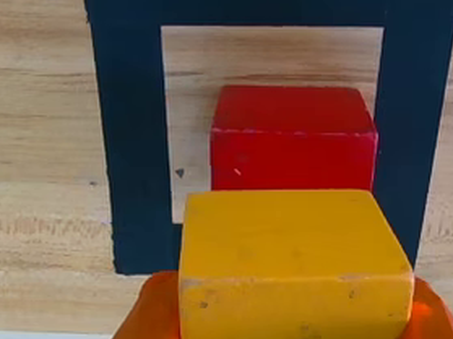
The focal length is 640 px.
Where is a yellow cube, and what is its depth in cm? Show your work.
Location: (291, 258)
Opposite edges: (179, 315), (409, 315)
Span in pixels = 409 - 179 = 230 px
Actual span ≈ 4.2 cm
Depth = focal length * actual span / span in pixels = 640 * 4.2 / 230 = 11.7 cm
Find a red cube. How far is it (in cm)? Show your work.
Location: (294, 138)
Opposite edges: (211, 137), (377, 139)
Span in pixels = sqrt((377 - 211)^2 + (139 - 137)^2) = 166 px
Actual span ≈ 3.9 cm
Depth = focal length * actual span / span in pixels = 640 * 3.9 / 166 = 15.0 cm
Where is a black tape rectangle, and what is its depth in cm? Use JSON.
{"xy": [129, 96], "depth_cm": 18.8}
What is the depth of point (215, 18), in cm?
17.6
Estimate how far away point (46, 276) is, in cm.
22.1
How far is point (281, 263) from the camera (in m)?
0.116
